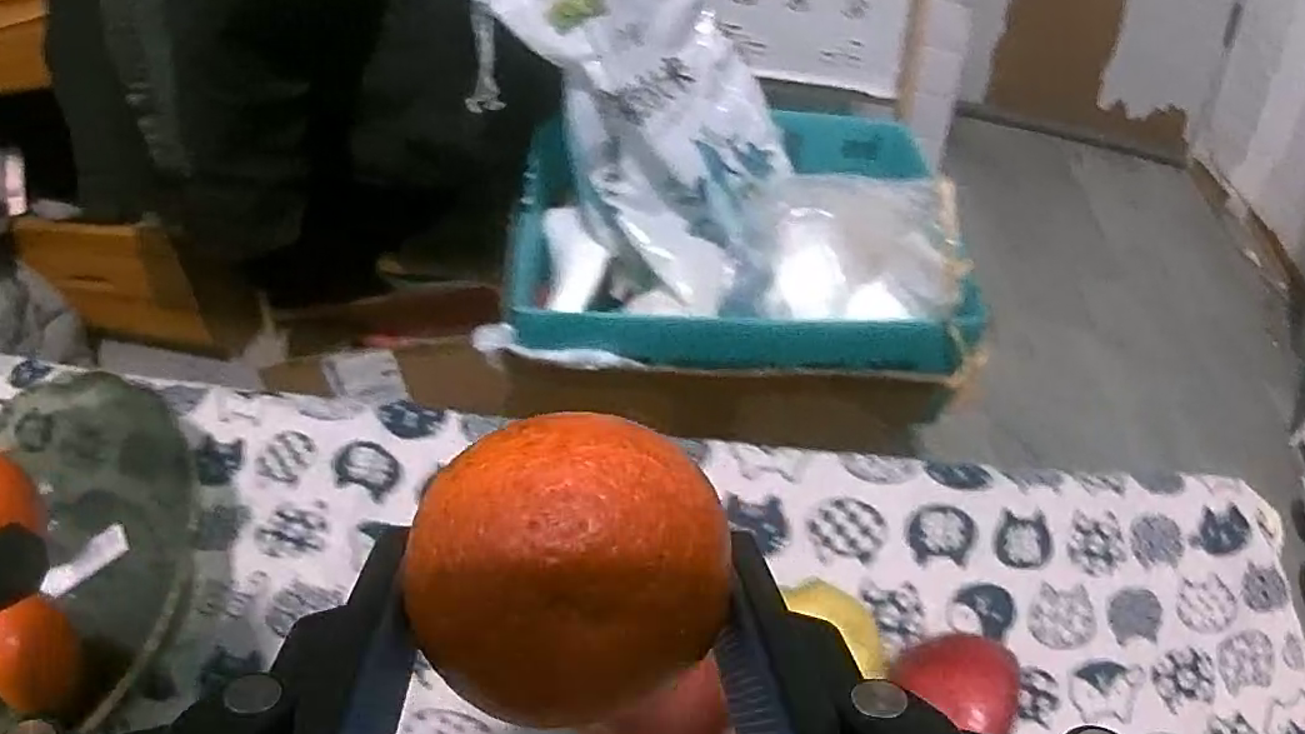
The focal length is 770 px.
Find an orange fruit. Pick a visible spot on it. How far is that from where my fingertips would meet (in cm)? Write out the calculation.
Where the fingertips would meet: pixel (570, 572), depth ~ 12.9 cm
Orange fruit: pixel (566, 563), depth ~ 9.1 cm
Forward = object depth - fingertip depth = 9.1 - 12.9 = -3.8 cm
Right of the fingertips ~ -0.1 cm
Down from the fingertips ~ -1.2 cm
Straight-line distance = sqrt(forward**2 + right**2 + down**2) = sqrt((-3.8)**2 + (-0.1)**2 + (-1.2)**2) = 4.0 cm
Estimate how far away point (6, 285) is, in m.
0.861
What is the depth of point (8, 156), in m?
0.875
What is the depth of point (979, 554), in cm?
35.5
